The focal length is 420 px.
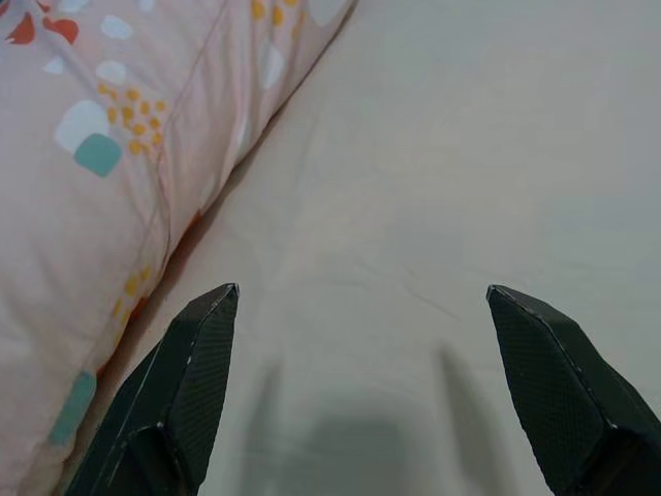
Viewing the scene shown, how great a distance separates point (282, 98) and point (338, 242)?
16.8 centimetres

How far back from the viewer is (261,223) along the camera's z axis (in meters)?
0.29

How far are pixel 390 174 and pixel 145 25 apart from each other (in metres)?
0.19

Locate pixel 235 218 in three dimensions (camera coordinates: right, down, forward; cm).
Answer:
(-6.8, -1.7, 30.4)

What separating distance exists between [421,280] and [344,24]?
27.1 cm

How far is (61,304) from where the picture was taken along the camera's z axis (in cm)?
21.4

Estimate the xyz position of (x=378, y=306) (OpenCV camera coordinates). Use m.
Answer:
(0.026, 0.034, 0.219)

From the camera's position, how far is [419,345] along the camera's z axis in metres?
0.20

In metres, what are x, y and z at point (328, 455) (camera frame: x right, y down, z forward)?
(0.000, 0.098, 0.191)

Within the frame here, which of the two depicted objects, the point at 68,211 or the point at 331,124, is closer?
the point at 68,211

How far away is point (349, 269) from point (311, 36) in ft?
0.77

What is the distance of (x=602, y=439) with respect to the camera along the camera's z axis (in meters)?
0.07

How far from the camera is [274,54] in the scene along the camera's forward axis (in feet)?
1.15

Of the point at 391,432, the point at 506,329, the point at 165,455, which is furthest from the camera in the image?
the point at 391,432

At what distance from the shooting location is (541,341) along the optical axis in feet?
0.28

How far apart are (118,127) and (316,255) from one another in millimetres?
139

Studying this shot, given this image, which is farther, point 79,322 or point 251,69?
point 251,69

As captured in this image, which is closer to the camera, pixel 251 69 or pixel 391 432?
pixel 391 432

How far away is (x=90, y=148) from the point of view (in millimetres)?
231

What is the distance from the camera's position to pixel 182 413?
0.07 m

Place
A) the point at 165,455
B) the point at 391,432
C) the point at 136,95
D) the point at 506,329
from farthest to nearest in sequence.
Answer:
the point at 136,95
the point at 391,432
the point at 506,329
the point at 165,455

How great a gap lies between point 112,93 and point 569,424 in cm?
27.4

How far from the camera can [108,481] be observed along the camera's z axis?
0.199 feet
